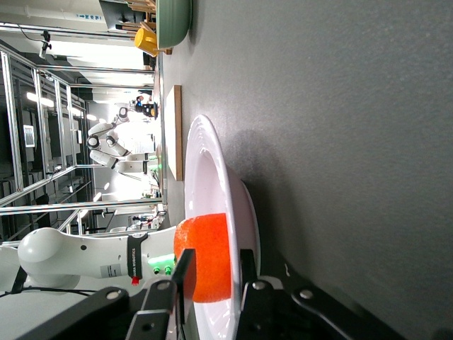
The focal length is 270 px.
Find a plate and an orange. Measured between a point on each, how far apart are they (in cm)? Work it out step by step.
Plate: at (213, 152), depth ~ 18.7 cm
Orange: at (209, 256), depth ~ 18.8 cm
Offset in the image plane ~ 7.1 cm
Depth offset = 18.8 - 18.7 = 0.1 cm
Straight-line distance = sqrt(offset in the image plane**2 + depth offset**2) = sqrt(7.1**2 + 0.1**2) = 7.1 cm
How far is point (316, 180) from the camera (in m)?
0.132
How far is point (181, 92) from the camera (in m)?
0.641
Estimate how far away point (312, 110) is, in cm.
13.3
